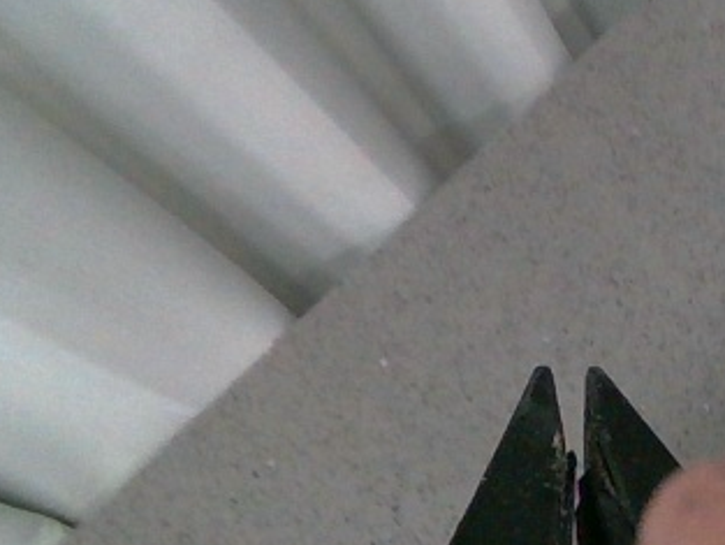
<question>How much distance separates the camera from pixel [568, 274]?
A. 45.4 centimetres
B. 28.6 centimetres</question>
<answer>A.</answer>
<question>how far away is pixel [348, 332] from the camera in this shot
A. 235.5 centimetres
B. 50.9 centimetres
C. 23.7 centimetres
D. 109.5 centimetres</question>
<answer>B.</answer>
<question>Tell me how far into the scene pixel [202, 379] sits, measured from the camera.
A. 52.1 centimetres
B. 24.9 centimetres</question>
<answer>A.</answer>
